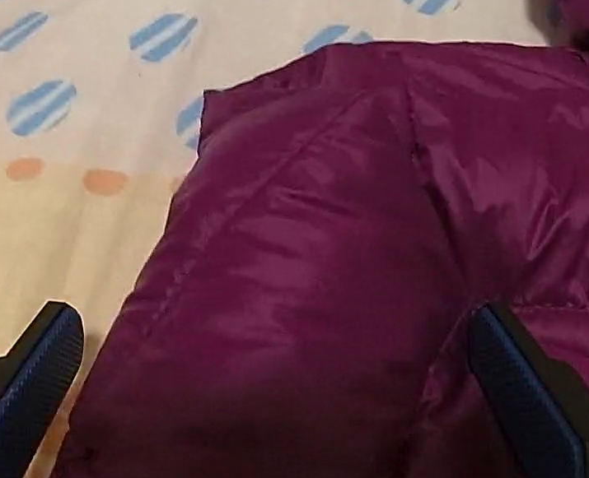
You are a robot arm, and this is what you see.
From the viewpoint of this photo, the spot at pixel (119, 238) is 148 mm away.
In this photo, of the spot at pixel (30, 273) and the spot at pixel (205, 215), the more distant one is the spot at pixel (30, 273).
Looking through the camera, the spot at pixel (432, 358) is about 109 mm away.
